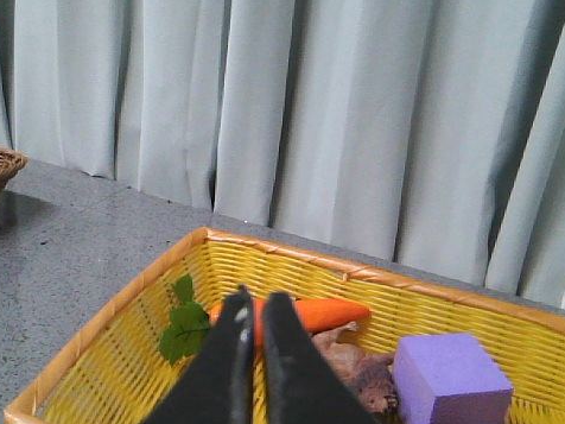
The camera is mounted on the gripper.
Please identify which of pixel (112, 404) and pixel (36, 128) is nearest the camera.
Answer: pixel (112, 404)
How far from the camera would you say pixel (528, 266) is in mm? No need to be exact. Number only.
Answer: 690
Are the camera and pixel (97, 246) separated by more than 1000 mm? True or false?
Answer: false
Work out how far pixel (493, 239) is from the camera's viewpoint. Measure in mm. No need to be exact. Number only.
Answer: 687
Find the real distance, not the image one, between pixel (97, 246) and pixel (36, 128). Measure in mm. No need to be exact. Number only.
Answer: 287
